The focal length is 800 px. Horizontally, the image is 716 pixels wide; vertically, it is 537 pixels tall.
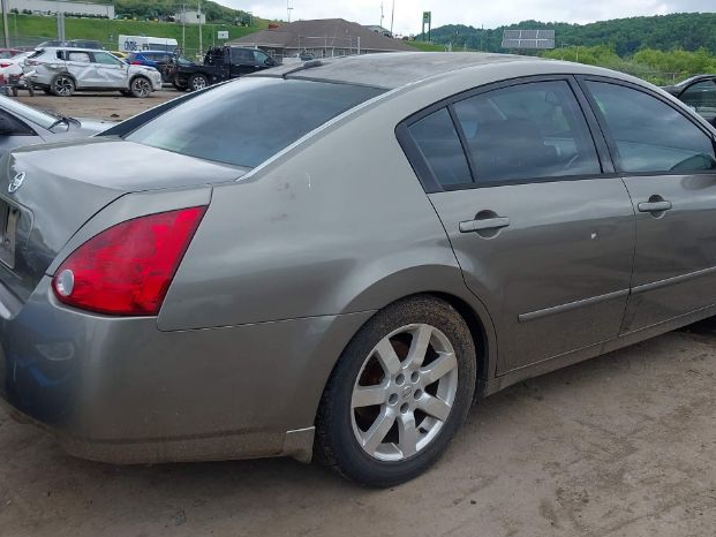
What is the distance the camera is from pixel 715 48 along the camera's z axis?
231 ft

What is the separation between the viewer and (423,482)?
298 cm

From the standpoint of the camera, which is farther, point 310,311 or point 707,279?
point 707,279

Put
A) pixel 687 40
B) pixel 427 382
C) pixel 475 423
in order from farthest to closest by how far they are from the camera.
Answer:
1. pixel 687 40
2. pixel 475 423
3. pixel 427 382

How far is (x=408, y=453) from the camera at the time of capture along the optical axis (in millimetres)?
2934

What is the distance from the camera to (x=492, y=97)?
3230 millimetres

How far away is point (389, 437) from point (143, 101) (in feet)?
76.3

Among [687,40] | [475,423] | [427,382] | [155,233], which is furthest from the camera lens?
[687,40]

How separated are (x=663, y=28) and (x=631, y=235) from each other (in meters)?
79.6

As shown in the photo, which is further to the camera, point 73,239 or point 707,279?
point 707,279

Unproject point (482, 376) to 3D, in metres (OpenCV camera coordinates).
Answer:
(0.50, 0.43, 3.19)

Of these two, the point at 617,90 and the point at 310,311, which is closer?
the point at 310,311

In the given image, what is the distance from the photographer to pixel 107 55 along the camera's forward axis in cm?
2570

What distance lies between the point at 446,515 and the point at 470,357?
587mm

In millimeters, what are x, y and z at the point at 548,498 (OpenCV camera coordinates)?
(681, 821, 2875)

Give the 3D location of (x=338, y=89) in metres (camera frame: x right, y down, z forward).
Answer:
(-0.08, -0.72, 3.19)

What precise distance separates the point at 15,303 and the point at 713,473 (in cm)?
258

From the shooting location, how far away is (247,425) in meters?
2.53

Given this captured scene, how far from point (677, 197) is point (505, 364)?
1.28 metres

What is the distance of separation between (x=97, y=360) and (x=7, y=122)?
3699 mm

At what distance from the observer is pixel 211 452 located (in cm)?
254

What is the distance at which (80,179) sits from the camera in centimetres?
267

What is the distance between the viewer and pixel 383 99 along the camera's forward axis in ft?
9.73
